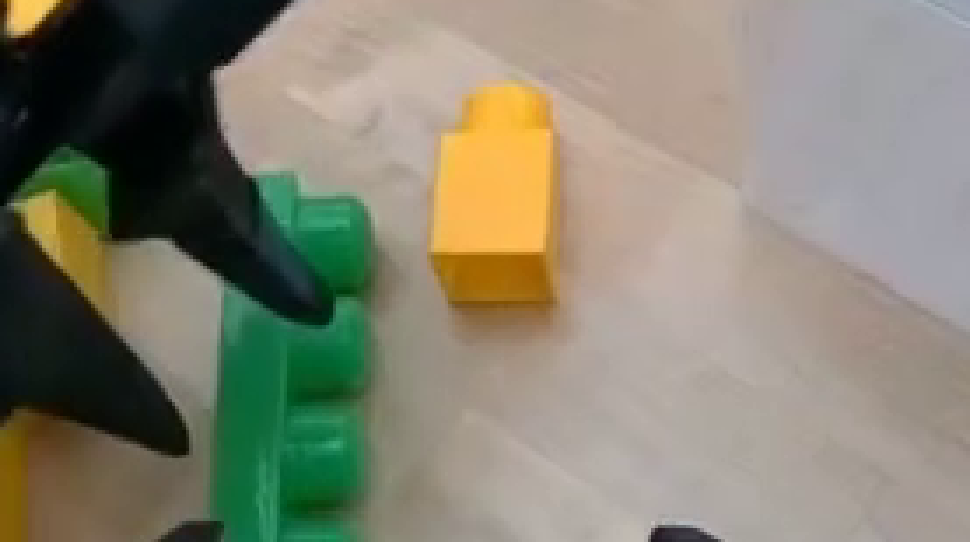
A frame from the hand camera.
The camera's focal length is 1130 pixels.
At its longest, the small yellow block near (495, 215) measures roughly 6.0 cm.
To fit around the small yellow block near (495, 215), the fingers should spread 3.2 cm.
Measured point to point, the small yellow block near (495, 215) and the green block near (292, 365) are 6.8 cm apart.
